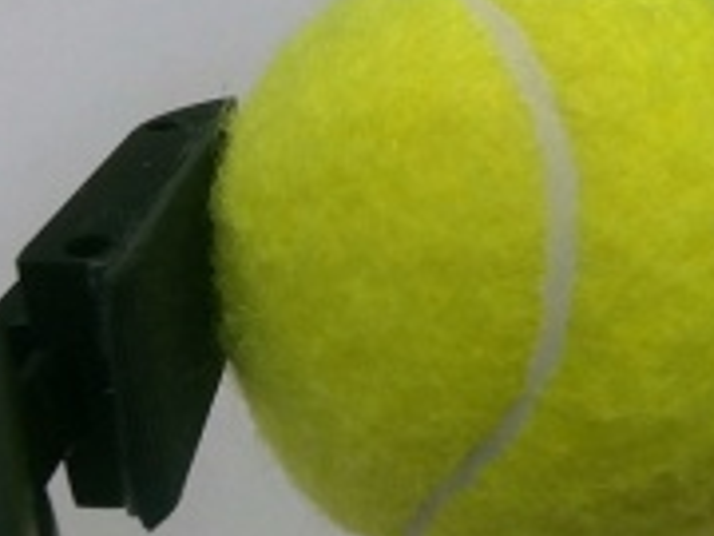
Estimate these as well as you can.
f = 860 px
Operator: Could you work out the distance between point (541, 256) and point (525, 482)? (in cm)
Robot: 2.1 cm
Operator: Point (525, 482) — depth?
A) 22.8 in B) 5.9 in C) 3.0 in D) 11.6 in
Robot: C)
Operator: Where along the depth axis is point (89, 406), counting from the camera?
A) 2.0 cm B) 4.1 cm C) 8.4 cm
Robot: C)
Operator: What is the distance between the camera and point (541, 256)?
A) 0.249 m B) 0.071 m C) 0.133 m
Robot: B)
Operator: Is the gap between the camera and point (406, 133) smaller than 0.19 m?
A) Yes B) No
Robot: A)
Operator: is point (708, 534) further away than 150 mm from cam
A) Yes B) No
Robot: B)
